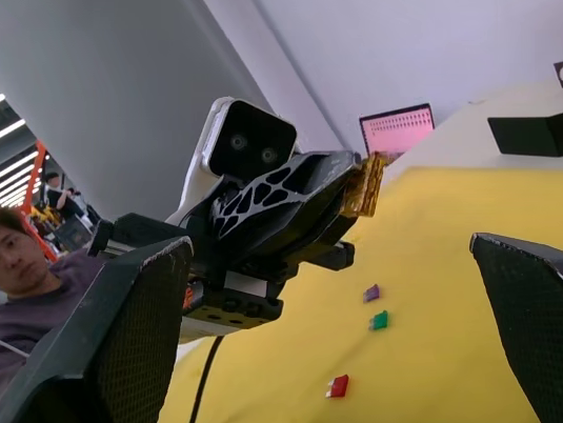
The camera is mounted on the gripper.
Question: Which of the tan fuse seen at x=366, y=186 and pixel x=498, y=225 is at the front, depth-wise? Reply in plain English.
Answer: That's the tan fuse seen at x=366, y=186.

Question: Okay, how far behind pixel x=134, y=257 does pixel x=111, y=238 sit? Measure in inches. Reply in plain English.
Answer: Just about 3 inches.

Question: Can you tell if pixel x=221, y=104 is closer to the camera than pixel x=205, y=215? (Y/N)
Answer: N.

